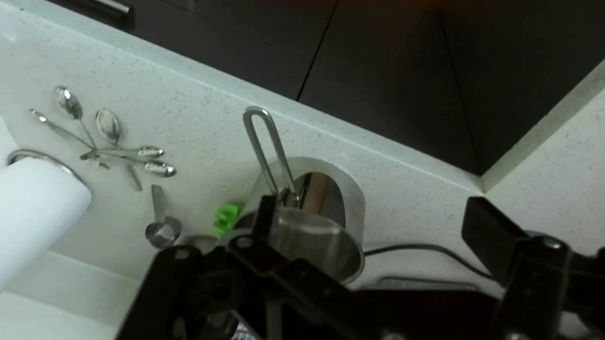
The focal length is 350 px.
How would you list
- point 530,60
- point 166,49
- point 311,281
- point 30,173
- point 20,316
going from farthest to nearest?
point 20,316 → point 30,173 → point 530,60 → point 166,49 → point 311,281

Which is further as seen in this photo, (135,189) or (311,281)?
(135,189)

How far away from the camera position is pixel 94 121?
487mm

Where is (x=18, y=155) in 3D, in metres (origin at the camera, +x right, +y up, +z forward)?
(-0.465, 0.026, 0.564)

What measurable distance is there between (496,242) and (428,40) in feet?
2.519

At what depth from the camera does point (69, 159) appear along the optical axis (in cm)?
55.8

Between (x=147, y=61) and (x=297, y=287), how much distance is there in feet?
1.308

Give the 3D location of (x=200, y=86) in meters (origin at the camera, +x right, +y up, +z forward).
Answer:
(-0.125, 0.101, 0.413)

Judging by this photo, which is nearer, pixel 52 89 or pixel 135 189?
pixel 52 89

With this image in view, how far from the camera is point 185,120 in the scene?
0.453 meters

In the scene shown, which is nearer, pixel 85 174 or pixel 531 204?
pixel 531 204

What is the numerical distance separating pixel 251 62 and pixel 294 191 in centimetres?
23.5

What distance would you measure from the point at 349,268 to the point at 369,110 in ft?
0.764

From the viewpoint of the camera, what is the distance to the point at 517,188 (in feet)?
1.396

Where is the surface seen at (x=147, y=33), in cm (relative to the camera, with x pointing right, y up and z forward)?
(-21.8, 19.1, 48.0)

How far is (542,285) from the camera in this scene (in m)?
0.090

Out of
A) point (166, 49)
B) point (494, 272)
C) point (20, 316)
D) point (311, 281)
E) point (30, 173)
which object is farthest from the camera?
point (20, 316)

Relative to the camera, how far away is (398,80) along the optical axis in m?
0.615

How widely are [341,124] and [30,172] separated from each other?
49.8 cm

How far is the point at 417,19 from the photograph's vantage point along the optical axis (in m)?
0.873

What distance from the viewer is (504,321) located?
0.075m

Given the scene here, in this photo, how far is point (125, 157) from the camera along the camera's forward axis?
516 mm

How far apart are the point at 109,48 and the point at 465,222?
42.2 centimetres
